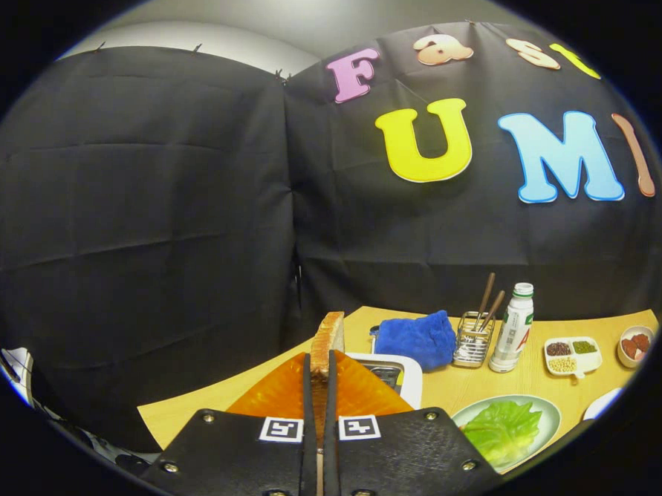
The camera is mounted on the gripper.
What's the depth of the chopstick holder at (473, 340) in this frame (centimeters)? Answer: 37.3cm
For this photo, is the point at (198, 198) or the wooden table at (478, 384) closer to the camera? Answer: the wooden table at (478, 384)
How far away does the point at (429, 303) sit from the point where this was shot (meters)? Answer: 0.676m
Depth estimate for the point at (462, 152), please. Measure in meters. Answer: 0.554m
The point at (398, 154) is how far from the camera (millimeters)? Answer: 691mm
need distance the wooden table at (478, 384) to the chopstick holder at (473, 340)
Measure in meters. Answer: 0.108m
